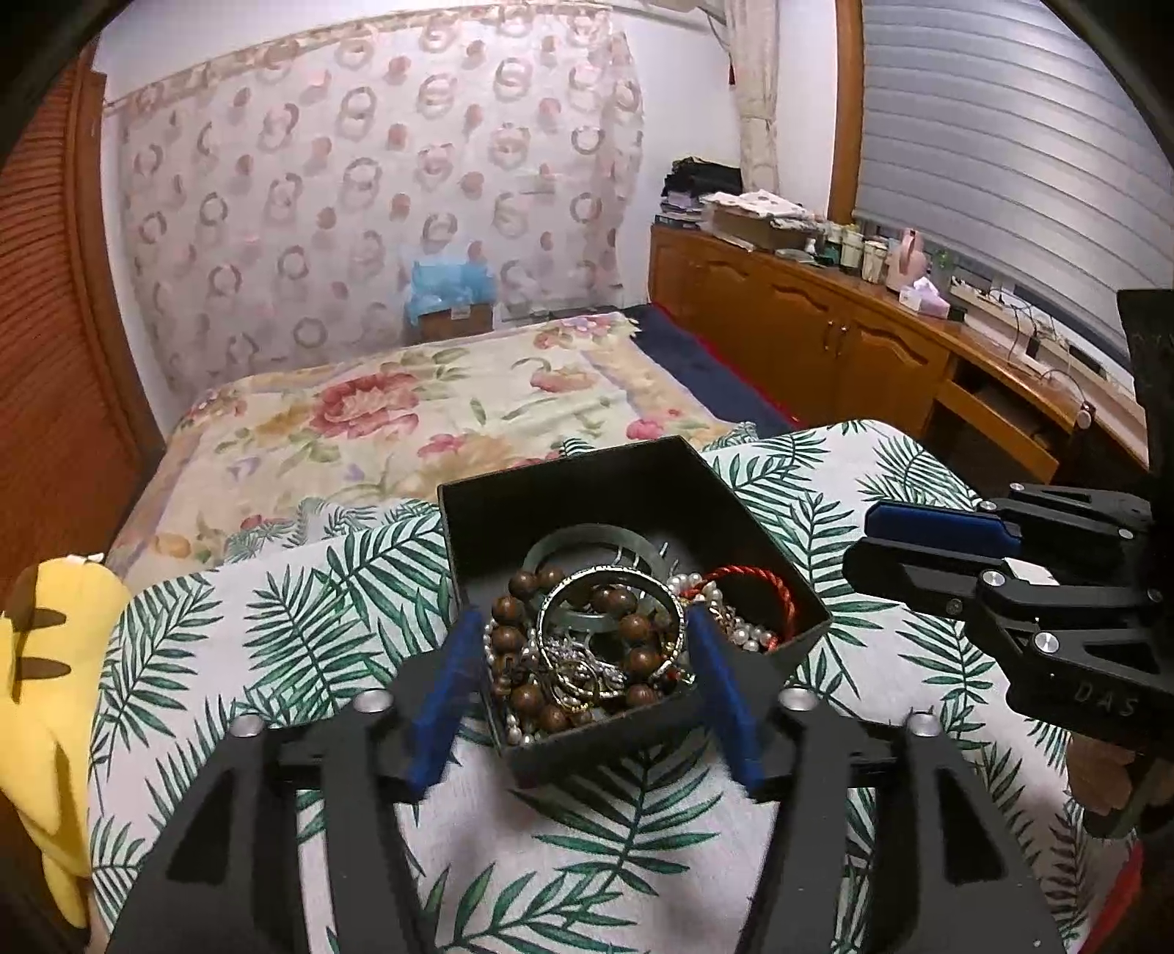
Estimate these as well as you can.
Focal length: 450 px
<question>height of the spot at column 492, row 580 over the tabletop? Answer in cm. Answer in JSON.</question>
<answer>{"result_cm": 0.0}</answer>
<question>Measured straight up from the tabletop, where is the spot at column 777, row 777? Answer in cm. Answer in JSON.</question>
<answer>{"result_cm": 11.3}</answer>
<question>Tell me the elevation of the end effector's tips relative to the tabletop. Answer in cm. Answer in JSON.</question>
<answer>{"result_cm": 7.5}</answer>
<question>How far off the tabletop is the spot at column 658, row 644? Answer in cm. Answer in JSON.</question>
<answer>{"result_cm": 2.6}</answer>
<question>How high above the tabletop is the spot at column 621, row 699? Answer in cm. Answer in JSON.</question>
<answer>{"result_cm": 2.0}</answer>
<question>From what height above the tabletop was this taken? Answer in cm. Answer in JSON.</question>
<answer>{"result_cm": 18.9}</answer>
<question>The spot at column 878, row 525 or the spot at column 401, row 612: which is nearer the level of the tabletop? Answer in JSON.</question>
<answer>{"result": "spot at column 401, row 612"}</answer>
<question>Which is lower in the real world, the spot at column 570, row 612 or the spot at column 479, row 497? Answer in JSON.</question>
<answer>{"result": "spot at column 570, row 612"}</answer>
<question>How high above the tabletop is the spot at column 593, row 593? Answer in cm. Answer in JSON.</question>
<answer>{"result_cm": 2.5}</answer>
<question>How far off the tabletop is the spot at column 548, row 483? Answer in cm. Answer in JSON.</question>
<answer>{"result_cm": 4.5}</answer>
